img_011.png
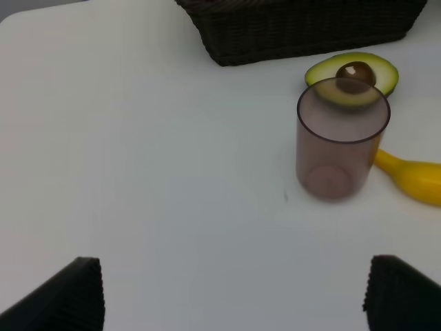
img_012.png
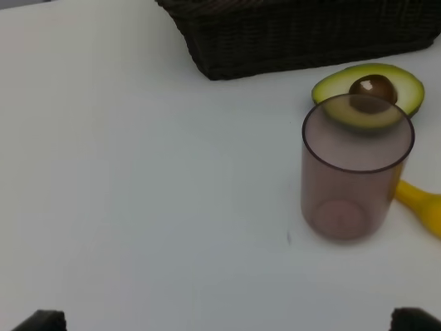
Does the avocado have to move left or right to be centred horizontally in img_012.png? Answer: Left
